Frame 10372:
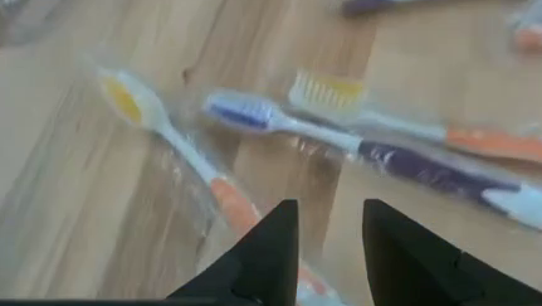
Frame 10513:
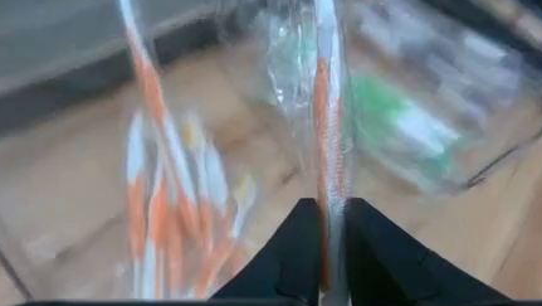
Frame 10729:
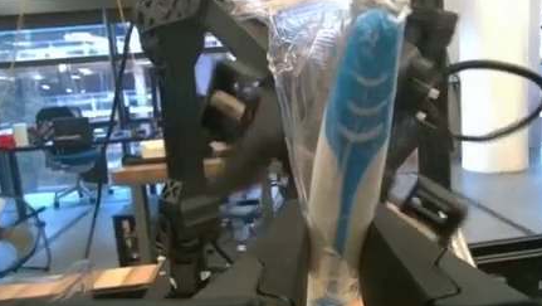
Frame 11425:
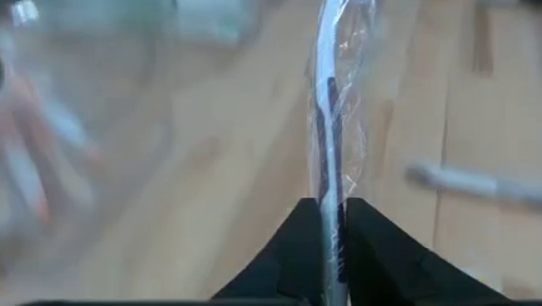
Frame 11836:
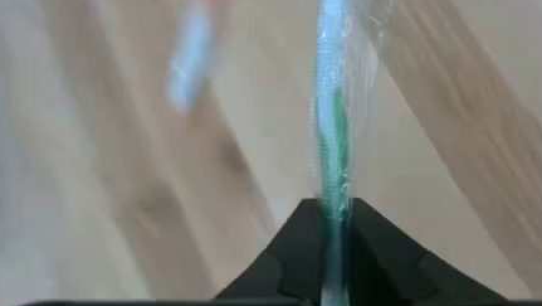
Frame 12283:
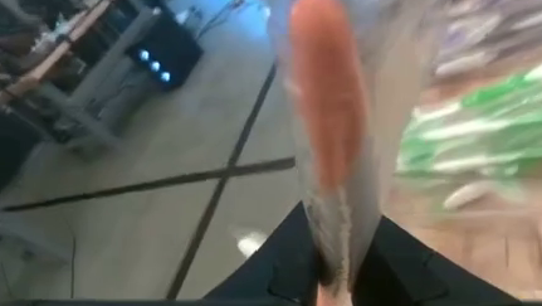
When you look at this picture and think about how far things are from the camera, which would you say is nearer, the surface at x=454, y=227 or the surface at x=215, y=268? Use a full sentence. In the depth comparison of the surface at x=454, y=227 and the surface at x=215, y=268, the closer one is the surface at x=454, y=227.
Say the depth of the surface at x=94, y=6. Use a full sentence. Along the camera's viewing axis, the surface at x=94, y=6 is 3586 mm out.
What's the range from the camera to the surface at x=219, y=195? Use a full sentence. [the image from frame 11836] The surface at x=219, y=195 has a depth from the camera of 214 mm.
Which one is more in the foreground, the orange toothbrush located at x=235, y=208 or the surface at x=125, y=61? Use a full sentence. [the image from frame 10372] In the comparison between the orange toothbrush located at x=235, y=208 and the surface at x=125, y=61, the closer to the camera is the orange toothbrush located at x=235, y=208.
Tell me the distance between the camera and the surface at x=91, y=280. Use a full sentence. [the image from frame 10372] The range from the camera to the surface at x=91, y=280 is 158 mm.
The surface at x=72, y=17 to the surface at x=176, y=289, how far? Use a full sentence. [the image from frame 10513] The distance separating the surface at x=72, y=17 and the surface at x=176, y=289 is roughly 248 mm.
